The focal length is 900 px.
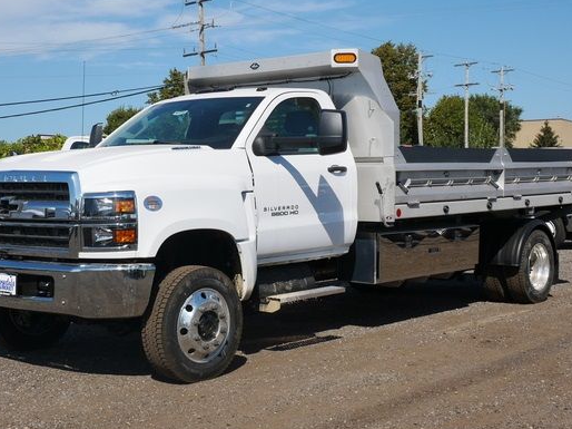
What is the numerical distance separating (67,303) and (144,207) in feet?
2.79

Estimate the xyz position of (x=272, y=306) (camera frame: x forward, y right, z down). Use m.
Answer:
(7.34, -0.11, 0.76)

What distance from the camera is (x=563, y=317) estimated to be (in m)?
9.41

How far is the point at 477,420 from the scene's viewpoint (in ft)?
18.6

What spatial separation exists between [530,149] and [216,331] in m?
5.22

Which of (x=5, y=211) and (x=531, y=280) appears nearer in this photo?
(x=5, y=211)

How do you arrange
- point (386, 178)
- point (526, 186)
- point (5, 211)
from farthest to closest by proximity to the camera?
point (526, 186)
point (386, 178)
point (5, 211)

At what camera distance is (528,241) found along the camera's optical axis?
1026 cm

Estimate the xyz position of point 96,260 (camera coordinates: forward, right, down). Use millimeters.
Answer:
(6227, -1324, 318)

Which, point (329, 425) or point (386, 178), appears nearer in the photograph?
point (329, 425)

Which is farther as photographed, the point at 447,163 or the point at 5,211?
the point at 447,163

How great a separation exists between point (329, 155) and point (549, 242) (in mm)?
3977

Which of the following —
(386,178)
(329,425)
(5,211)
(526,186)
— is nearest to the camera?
(329,425)

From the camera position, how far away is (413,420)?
223 inches

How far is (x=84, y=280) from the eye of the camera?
6.12 meters

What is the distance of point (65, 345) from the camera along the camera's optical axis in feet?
26.7

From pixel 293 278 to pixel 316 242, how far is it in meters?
0.37

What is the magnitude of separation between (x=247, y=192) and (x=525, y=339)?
3078 millimetres

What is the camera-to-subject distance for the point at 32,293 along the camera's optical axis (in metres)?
6.42

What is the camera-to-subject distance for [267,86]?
9063mm

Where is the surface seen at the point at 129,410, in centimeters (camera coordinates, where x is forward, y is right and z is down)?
(596, -105, 131)

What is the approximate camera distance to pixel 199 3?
50.2m

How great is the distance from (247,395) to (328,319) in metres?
3.37
